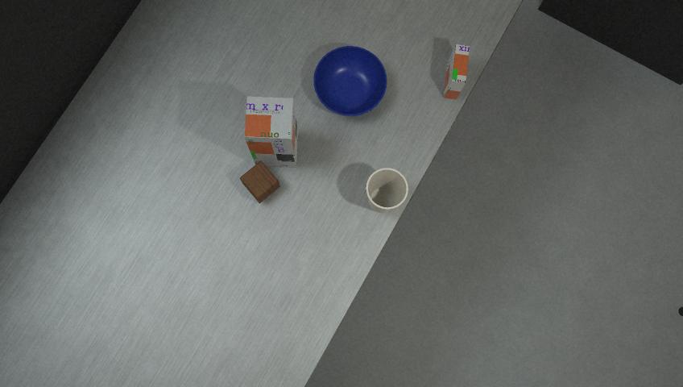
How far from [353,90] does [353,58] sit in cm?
6.0

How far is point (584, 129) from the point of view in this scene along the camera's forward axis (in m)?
2.136

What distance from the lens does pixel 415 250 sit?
204.7 centimetres

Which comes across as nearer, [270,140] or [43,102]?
[270,140]

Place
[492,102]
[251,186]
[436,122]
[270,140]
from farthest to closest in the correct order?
1. [492,102]
2. [436,122]
3. [251,186]
4. [270,140]

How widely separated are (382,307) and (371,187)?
2.878 ft

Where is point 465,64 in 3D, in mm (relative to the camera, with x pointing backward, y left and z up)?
(-1209, -223, 230)

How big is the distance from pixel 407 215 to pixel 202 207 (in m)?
0.948

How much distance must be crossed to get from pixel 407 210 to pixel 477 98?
42.7 cm

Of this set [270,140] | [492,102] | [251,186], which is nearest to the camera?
[270,140]

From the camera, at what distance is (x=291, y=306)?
3.961ft

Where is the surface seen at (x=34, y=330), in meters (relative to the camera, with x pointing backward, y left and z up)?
(-1.189, 0.540, -0.240)

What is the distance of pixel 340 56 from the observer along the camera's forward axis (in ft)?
4.184

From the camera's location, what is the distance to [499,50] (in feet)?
7.159

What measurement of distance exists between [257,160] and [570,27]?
141.6 centimetres

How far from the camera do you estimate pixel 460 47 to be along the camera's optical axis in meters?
1.216

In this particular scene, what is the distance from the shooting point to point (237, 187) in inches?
49.13

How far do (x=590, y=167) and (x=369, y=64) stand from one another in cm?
111.9

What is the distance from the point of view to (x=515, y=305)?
2022mm

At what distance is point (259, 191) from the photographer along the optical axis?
1.197 meters

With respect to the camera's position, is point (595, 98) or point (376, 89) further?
point (595, 98)

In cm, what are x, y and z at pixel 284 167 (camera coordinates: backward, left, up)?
(-125.6, 10.6, 4.9)
